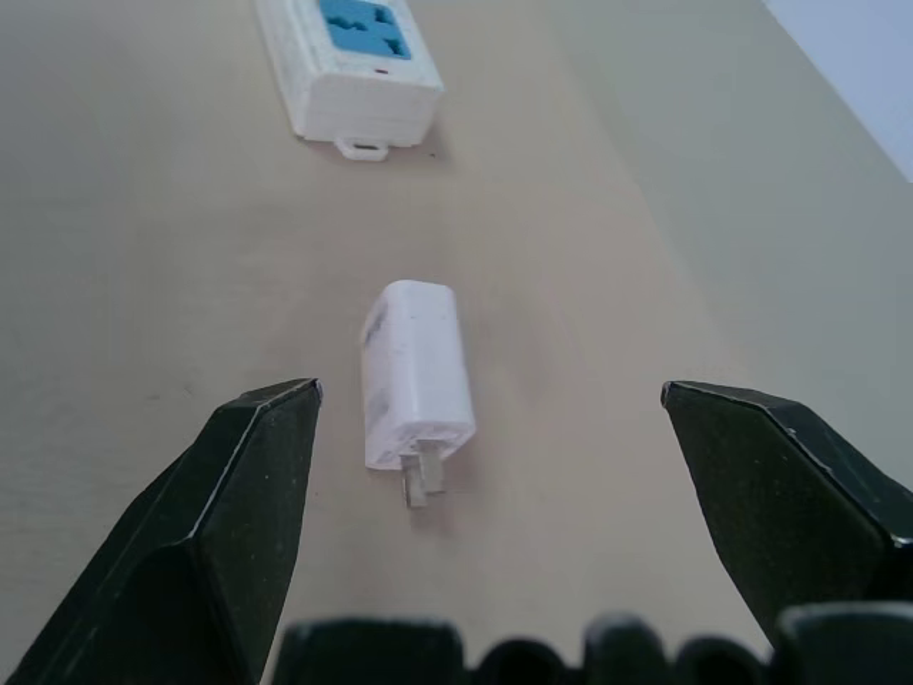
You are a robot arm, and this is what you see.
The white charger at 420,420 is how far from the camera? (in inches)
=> Maybe 5.7 inches.
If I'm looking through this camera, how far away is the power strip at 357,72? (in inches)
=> It's 8.0 inches away.
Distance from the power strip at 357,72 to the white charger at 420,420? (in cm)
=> About 13.5 centimetres.
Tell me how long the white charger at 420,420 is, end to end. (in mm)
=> Estimated 65 millimetres.
